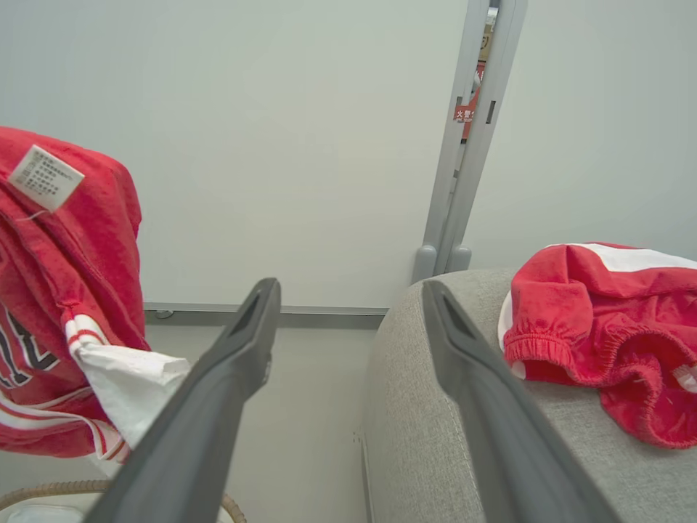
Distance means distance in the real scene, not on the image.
[INFO] point-to-point distance the point at (294,59)–the point at (485,412): 0.575 metres
[INFO] range to the point at (630,455): 0.223 metres
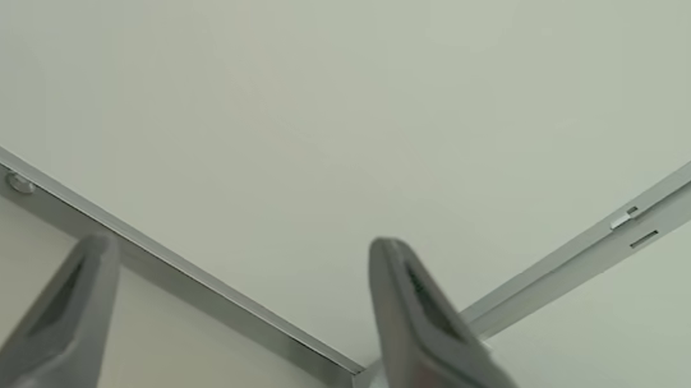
[INFO] point-to-point distance the point at (358,152)–the point at (542,47): 0.210 metres
[INFO] range to the point at (358,152): 0.721 metres
